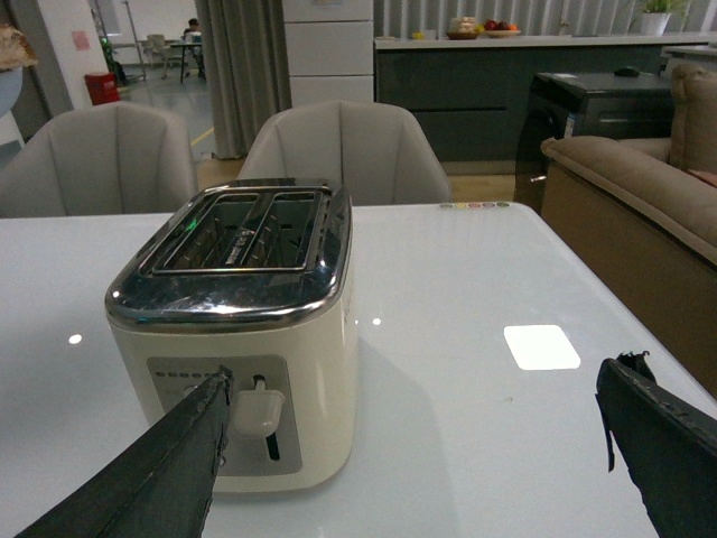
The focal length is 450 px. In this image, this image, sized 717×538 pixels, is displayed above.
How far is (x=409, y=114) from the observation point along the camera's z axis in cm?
103.6

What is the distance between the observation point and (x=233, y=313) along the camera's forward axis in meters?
0.250

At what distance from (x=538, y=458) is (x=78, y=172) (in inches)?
44.26

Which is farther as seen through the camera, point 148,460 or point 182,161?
point 182,161

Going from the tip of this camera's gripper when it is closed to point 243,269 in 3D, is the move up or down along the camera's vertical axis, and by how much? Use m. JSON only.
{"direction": "up", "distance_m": 0.025}

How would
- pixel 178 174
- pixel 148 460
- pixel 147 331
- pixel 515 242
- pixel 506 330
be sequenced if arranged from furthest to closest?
pixel 178 174 → pixel 515 242 → pixel 506 330 → pixel 147 331 → pixel 148 460

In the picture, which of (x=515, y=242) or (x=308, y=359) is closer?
(x=308, y=359)

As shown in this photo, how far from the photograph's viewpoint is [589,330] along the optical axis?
0.533m

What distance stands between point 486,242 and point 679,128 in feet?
4.060

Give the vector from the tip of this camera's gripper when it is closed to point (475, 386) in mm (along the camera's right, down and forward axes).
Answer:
(111, 93, 359)

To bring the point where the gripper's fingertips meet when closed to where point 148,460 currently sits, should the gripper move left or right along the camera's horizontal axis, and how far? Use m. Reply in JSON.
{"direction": "left", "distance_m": 0.042}

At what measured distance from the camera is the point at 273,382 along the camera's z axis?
0.269 meters

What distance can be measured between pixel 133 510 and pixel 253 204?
34.9cm

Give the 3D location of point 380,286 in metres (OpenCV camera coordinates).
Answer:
(0.028, 0.017, 0.626)

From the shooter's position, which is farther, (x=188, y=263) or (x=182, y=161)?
(x=182, y=161)

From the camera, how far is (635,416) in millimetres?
86

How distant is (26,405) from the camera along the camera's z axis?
0.449 metres

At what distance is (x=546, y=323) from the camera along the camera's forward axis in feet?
1.791

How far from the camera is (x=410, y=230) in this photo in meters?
0.779

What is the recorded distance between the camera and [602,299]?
0.589m

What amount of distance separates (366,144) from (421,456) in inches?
31.30

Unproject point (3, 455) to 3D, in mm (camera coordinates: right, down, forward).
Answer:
(-321, 163, 398)

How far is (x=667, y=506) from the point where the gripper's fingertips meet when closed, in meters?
0.056

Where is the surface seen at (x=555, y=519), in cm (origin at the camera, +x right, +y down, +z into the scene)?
(14.9, 18.7, 33.7)

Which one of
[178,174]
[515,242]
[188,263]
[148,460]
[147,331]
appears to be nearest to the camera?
[148,460]

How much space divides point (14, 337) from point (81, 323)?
7.5 centimetres
